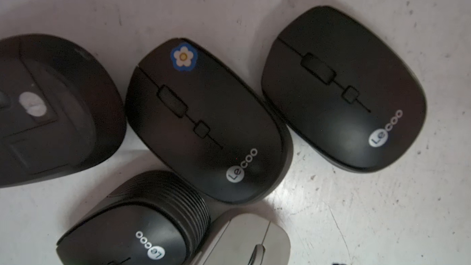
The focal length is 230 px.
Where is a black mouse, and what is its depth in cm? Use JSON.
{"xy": [344, 91], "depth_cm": 11.2}
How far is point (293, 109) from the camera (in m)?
0.120
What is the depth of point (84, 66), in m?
0.097
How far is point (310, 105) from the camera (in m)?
0.118
